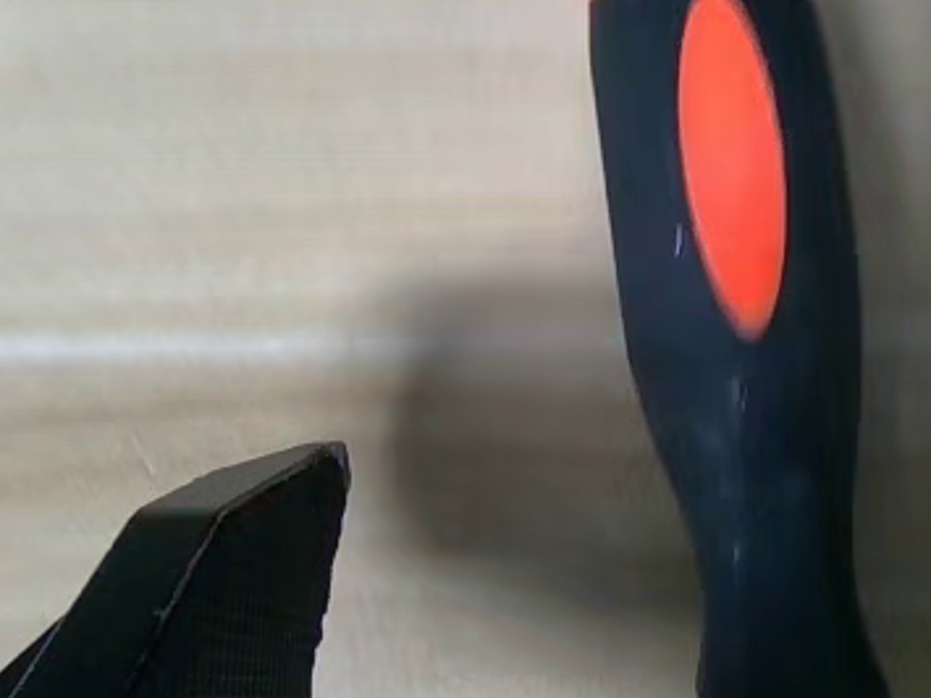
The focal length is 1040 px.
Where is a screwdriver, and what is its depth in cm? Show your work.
Pixel: (738, 300)
Endpoints: (658, 454), (856, 430)
Size in pixels = sqrt((856 - 658)^2 + (454 - 430)^2) = 199 px
Actual size: about 2.0 cm
Depth = focal length * actual size / size in pixels = 1040 * 2.0 / 199 = 10.5 cm
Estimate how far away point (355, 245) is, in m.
0.122
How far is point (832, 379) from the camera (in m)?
0.102
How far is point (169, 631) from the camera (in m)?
0.065
